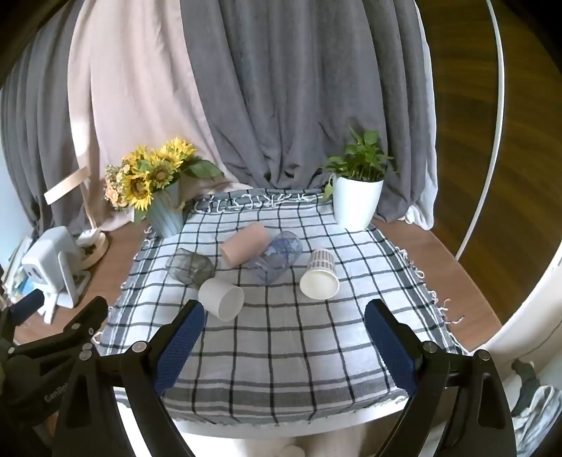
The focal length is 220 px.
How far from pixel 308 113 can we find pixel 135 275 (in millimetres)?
620

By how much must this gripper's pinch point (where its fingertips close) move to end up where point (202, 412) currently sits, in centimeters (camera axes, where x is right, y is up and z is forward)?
(-12.2, -21.7, 9.9)

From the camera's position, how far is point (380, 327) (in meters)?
0.087

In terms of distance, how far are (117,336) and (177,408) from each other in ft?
0.679

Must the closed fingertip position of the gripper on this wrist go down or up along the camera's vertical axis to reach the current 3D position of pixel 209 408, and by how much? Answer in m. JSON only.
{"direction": "down", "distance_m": 0.210}

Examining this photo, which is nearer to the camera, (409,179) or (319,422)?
(319,422)

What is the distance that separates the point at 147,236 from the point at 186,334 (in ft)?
2.093

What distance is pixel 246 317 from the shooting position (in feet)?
1.224

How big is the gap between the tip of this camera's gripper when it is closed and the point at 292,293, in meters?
0.296

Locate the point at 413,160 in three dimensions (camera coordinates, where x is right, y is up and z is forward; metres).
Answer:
(0.363, 0.226, 0.496)

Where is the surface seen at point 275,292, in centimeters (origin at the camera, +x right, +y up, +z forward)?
(-1.8, -10.0, 42.2)

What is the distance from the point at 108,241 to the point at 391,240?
922 mm

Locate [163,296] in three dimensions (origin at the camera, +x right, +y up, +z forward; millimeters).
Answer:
(-262, -119, 406)

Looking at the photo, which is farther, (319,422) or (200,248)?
(200,248)

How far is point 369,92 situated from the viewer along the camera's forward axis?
44.7cm

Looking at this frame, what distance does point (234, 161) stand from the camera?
0.678 meters

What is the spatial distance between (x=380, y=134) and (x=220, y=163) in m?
0.517

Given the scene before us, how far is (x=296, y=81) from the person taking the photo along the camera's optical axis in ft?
1.482

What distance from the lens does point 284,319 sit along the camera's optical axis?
1.217 ft

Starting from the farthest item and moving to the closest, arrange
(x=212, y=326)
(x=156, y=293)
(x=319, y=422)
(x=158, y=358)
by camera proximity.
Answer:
(x=156, y=293) > (x=212, y=326) > (x=319, y=422) > (x=158, y=358)

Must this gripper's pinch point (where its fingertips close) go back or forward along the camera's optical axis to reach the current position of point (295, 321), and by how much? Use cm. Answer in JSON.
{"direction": "forward", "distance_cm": 23.6}

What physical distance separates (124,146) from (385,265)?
0.813 m

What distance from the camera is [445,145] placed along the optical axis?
1.429 ft

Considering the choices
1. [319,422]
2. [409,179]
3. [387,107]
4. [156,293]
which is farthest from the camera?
[409,179]

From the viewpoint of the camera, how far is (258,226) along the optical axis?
484 mm

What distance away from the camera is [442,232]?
1.738 feet

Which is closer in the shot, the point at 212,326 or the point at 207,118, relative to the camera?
the point at 212,326
